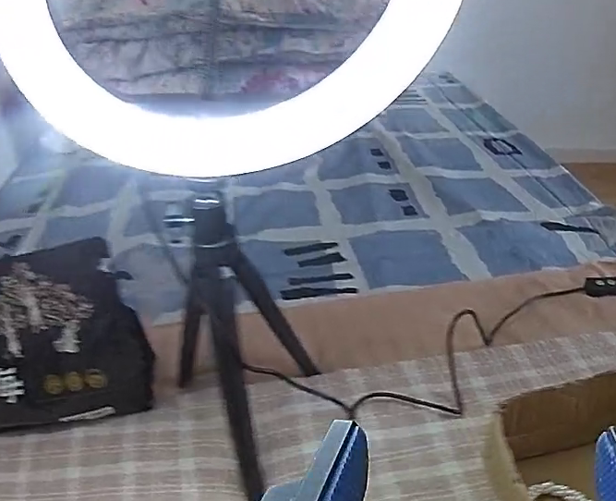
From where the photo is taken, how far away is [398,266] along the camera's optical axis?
647 millimetres

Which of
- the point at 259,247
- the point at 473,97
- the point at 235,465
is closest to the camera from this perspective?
the point at 235,465

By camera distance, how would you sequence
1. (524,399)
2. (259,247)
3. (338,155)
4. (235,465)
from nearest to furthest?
(524,399), (235,465), (259,247), (338,155)

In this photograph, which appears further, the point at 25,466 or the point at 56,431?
the point at 56,431

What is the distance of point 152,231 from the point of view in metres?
0.750

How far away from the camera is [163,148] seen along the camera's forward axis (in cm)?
31.1

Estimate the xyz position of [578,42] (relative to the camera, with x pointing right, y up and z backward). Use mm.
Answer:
(794, 664, -1536)

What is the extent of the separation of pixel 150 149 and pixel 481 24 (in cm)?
145.1

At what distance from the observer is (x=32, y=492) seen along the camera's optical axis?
382 mm

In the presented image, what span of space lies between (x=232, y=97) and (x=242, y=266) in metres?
0.122

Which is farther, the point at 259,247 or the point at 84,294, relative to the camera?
the point at 259,247

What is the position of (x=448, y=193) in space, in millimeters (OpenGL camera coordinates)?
(202, 84, -808)

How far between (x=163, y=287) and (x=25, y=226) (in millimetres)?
365

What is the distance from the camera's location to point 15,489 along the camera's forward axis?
383 mm

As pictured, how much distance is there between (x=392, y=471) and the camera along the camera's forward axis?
1.256 feet

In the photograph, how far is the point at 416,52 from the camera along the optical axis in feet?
0.943

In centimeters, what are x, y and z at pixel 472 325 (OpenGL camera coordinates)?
(15.3, -7.1, -51.6)

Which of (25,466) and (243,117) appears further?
(25,466)

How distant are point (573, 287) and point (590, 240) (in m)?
0.155

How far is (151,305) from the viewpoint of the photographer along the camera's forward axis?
60.0 cm

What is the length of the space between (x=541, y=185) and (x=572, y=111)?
996 millimetres

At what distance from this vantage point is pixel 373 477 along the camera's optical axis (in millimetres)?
380

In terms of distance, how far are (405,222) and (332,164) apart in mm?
229
